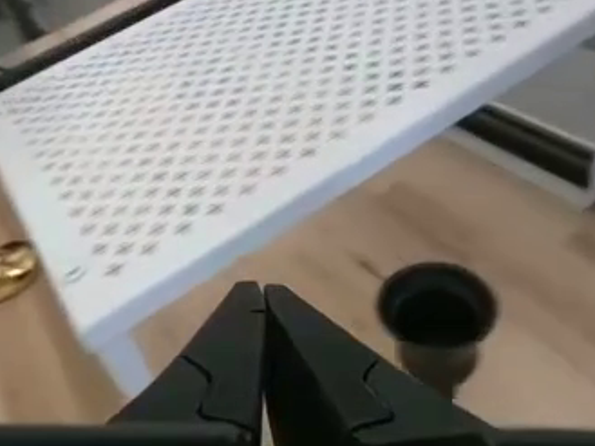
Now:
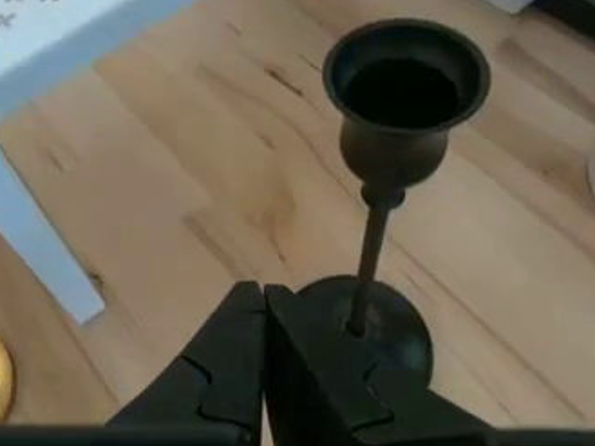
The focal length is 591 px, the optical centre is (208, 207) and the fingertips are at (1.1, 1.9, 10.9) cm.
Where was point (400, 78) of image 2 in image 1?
[437, 304]
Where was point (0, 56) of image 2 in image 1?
[146, 276]
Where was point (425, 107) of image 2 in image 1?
[454, 329]
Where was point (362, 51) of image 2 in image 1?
[408, 284]
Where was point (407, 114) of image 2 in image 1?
[445, 332]
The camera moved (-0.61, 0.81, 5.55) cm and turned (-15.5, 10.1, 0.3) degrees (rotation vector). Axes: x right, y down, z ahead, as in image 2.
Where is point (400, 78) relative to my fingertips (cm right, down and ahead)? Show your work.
Match in image 1: (437, 304)
Lens distortion: small
Without the rotation = (437, 304) rotated by (15.5, -10.1, -0.3) degrees = (322, 141)
Disparity in x = 322 - 400 = -78 px
Pixels from centre = 322 - 208 = 114 px
Depth = (focal length * move right - pixels from centre * move ahead) / disparity = (591 * (-0.61) - 114 * 5.55) / (-78) = (-360.51 - 632.7) / (-78) = -993.21 / (-78) = 12.7 cm
Right of the camera = (x - centre x) * depth / focal length = (400 - 208) * 12.7 / 591 = 4.1 cm
Down from the camera = (y - centre y) * depth / focal length = (78 - 207) * 12.7 / 591 = -2.8 cm
From the fingertips = (right, down, depth) - fingertips = (4.1, -2.8, 12.7) - (1.1, 1.9, 10.9) = (3.0, -4.7, 1.8) cm
Between the fingers? no
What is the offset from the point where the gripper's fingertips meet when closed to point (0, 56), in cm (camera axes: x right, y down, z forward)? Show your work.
Match in image 1: (146, 276)
Lens distortion: small
Without the rotation = (146, 276) rotated by (15.5, -10.1, -0.3) degrees = (36, 115)
Disparity in y = 115 - 56 = 59 px
Pixels from centre = 115 - 207 = -92 px
Depth = (focal length * move down - pixels from centre * move ahead) / disparity = (591 * 0.81 - (-92) * 5.55) / 59 = (478.71 - (-510.6)) / 59 = 989.31 / 59 = 16.8 cm
Right of the camera = (x - centre x) * depth / focal length = (0 - 208) * 16.8 / 591 = -5.9 cm
Down from the camera = (y - centre y) * depth / focal length = (56 - 207) * 16.8 / 591 = -4.3 cm
From the fingertips = (right, down, depth) - fingertips = (-5.9, -4.3, 16.8) - (1.1, 1.9, 10.9) = (-7.0, -6.2, 5.9) cm
Between the fingers? no
